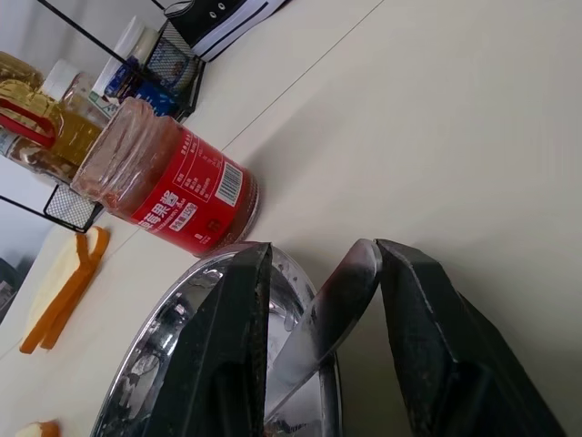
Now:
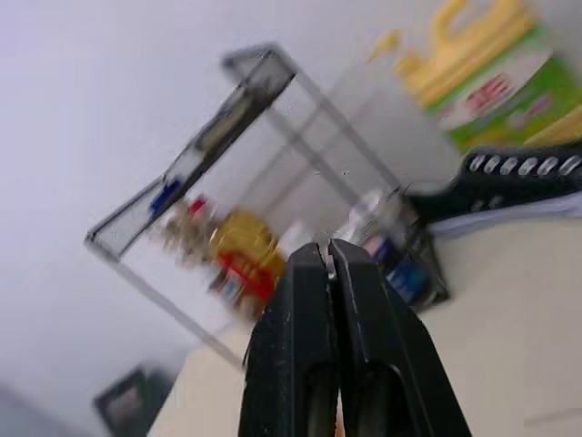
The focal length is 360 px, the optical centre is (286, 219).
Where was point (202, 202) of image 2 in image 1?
out of view
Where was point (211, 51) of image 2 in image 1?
out of view
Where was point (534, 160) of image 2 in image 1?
out of view
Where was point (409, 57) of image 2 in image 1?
out of view
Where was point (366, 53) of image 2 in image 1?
out of view
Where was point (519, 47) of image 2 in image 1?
out of view
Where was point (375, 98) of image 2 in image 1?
out of view
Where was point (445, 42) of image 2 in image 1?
out of view
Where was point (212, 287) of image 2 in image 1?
out of view
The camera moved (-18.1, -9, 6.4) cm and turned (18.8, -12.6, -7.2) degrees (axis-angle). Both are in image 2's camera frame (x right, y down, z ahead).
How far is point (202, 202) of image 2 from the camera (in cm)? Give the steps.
Match in image 1: out of view, so can't triangulate
Depth by eye: about 54.7 cm
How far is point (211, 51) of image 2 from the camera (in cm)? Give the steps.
Match in image 1: out of view, so can't triangulate
Depth by eye: about 56.4 cm
